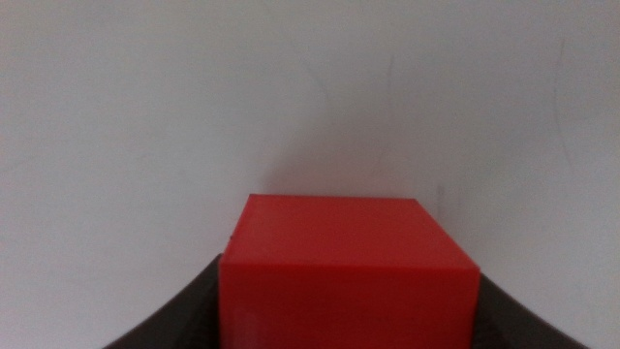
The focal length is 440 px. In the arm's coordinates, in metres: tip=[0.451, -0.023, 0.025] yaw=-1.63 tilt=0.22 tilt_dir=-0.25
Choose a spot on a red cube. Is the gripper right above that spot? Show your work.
Red cube: at (349, 271)
Going straight down, the gripper lands at: (330, 295)
Offset right in the picture ≈ 0.000 m
Offset up in the picture ≈ 0.018 m
Picture right, in the arm's axes = (cos(yaw), sin(yaw)) = (cos(-1.63), sin(-1.63)) = (-0.059, -0.998)
Picture up, in the arm's axes = (-sin(yaw), cos(yaw)) = (0.998, -0.059)
Move = offset right * picture right + offset up * picture up = 0.000 * (-0.059, -0.998) + 0.018 * (0.998, -0.059) = (0.018, -0.001) m
Target = tip + move = (0.451, -0.023) + (0.018, -0.001) = (0.469, -0.024) m
Distance to move = sqrt(0.018^2 + (-0.001)^2) = 0.018 m
Lined up (within 0.02 m)? 0.018 < 0.02, so yes
